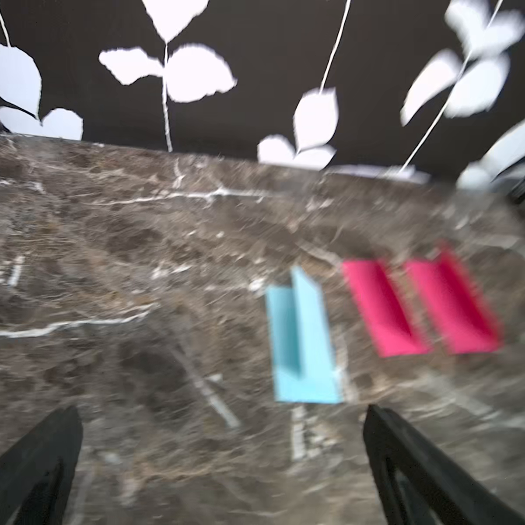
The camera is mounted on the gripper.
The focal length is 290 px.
the pink paper at (396, 337) distance from lens - 0.310 m.
approx. length of the blue paper at (299, 334) - 0.112 m.
line length the pink paper at (396, 337) to the blue paper at (299, 334) - 0.104 m.
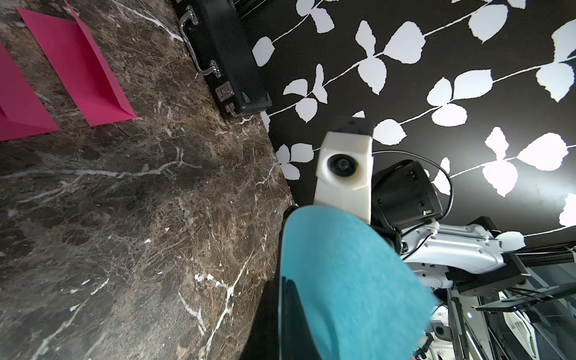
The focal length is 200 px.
the paper at (64, 39) distance from lens - 0.228 m.
